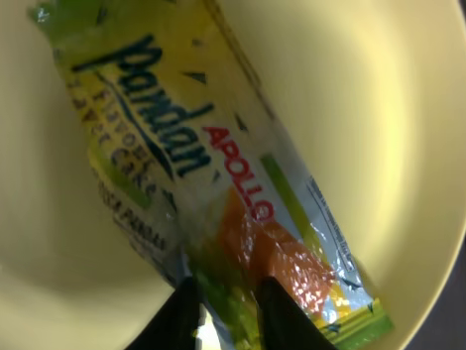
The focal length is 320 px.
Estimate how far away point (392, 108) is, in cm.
10.7
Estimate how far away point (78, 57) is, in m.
0.08
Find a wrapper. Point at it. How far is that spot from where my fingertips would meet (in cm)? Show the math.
Where the fingertips would meet: at (223, 293), depth ≈ 9.5 cm
Wrapper: at (209, 189), depth ≈ 8.4 cm
Ahead = object depth - fingertip depth = 8.4 - 9.5 = -1.1 cm
Right of the fingertips ≈ -0.3 cm
Down from the fingertips ≈ -3.1 cm
Distance = sqrt(ahead^2 + right^2 + down^2) = sqrt((-1.1)^2 + (-0.3)^2 + (-3.1)^2) = 3.3 cm
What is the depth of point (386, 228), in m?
0.11
